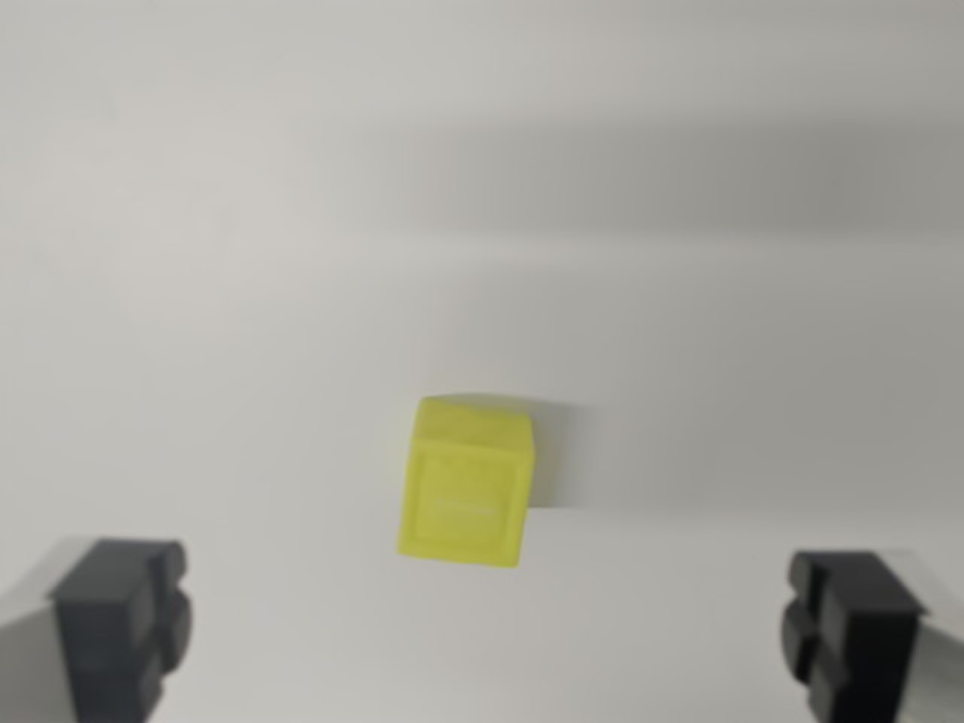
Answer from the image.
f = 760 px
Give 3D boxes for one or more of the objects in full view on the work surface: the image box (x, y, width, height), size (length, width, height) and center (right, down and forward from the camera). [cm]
1. yellow cube: [399, 398, 136, 168]; [5.8, 5.3, 5.1]; [-0.6, 5.3, 35.1] cm

